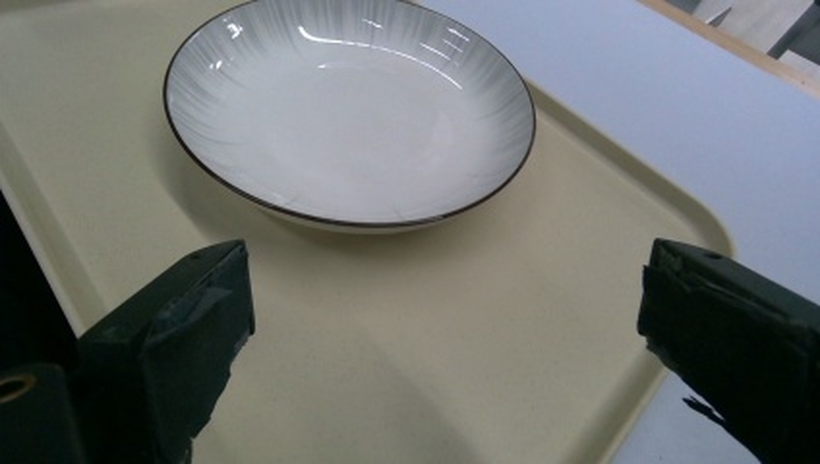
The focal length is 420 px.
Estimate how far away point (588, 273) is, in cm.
20.4
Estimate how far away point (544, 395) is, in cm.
16.7
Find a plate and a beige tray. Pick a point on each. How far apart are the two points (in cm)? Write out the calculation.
Plate: pixel (349, 107), depth ≈ 24.0 cm
Beige tray: pixel (445, 348), depth ≈ 17.2 cm
Gap in the image plane ≈ 12.9 cm
Depth gap = 24.0 - 17.2 = 6.8 cm
Distance = √(gap in the image plane² + depth gap²) = √(12.9² + 6.8²) = 14.6 cm
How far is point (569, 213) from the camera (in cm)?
22.5
